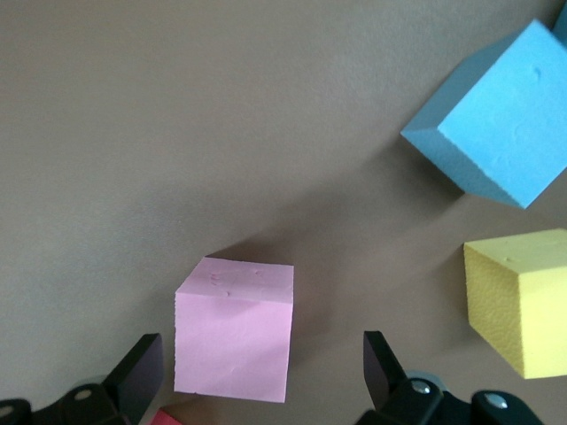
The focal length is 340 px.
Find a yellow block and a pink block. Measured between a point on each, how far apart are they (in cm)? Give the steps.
Yellow block: pixel (516, 274), depth ~ 17.7 cm
Pink block: pixel (233, 305), depth ~ 17.5 cm
Gap across the image ~ 14.8 cm
Depth gap = 17.7 - 17.5 = 0.2 cm
Total distance = sqrt(gap across the image**2 + depth gap**2) = sqrt(14.8**2 + 0.2**2) = 14.8 cm
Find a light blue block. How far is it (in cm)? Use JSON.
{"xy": [491, 127], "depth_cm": 16.0}
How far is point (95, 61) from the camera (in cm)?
21.4
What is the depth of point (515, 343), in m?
0.19
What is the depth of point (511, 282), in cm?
18.2
